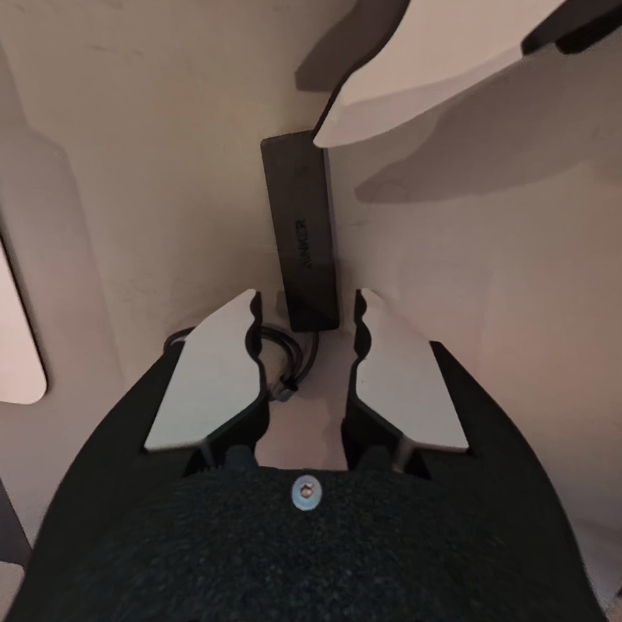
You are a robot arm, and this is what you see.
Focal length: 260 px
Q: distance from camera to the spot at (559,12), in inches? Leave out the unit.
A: 2
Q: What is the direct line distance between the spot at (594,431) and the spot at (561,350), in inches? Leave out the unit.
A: 3
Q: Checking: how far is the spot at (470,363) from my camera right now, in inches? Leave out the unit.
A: 7
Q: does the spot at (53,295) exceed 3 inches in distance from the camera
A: Yes.
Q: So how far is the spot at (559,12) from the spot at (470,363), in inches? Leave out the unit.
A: 6
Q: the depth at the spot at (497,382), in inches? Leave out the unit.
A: 7
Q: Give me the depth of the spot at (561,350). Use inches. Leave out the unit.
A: 6
